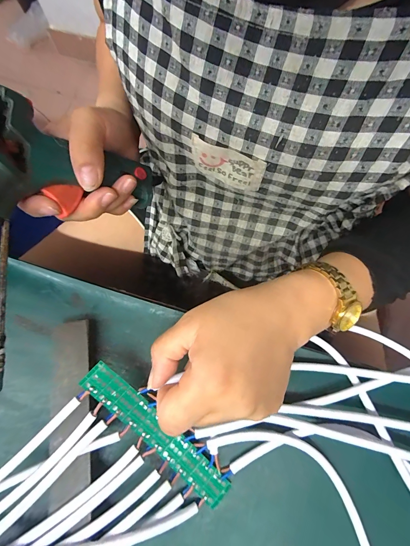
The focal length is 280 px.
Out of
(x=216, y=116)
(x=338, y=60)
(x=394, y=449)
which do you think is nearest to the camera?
(x=338, y=60)

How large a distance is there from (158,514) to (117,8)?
0.349 metres

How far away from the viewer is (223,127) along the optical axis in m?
0.183

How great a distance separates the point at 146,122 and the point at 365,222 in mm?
218

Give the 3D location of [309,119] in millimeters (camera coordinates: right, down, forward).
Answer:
(62, -92, 159)

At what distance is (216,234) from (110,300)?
12.6cm

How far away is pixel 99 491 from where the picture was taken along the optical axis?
0.199 m

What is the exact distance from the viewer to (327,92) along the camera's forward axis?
0.148 metres

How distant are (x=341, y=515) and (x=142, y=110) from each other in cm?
33.4

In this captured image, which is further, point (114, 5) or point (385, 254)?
point (385, 254)

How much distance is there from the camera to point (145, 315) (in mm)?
244

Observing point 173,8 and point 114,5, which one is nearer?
point 173,8

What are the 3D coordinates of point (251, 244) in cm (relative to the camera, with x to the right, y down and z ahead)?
(4.9, -3.1, 28.9)

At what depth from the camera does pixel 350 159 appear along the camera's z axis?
165mm

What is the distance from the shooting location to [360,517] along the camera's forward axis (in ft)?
0.684

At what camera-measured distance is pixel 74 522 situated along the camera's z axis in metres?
0.193

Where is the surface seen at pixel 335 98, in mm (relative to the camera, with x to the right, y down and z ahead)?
(72, -97, 147)

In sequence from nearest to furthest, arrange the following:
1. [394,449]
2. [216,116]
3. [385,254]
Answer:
[216,116]
[394,449]
[385,254]

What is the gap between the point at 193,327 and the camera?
0.182 m

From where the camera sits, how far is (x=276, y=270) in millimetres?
366

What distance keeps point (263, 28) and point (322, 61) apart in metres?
0.041

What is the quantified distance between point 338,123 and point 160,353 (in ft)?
0.583

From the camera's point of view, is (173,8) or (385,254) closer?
(173,8)
